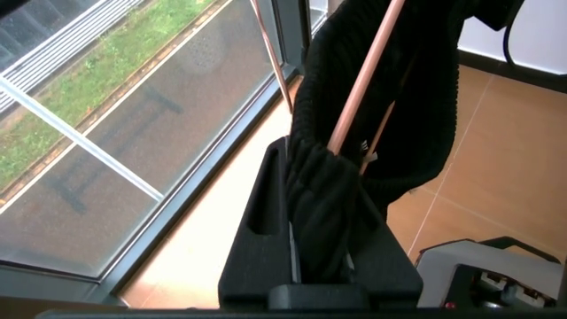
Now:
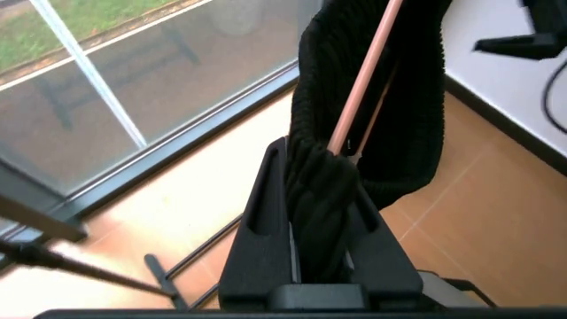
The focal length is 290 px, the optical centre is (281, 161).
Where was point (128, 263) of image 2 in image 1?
out of view
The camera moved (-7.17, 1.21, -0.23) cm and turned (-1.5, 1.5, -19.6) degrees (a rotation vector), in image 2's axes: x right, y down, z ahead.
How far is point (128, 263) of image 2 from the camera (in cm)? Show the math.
Match in image 1: out of view, so can't triangulate
Estimated depth ~ 116.0 cm
